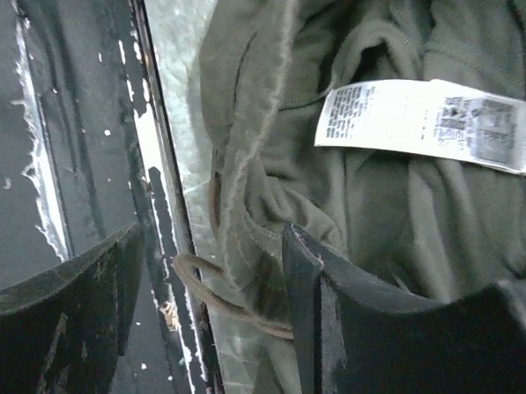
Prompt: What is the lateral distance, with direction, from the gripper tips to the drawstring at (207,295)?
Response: Left 0.2 inches

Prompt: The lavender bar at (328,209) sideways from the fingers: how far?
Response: Not in frame

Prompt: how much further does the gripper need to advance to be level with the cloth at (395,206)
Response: 1.2 inches

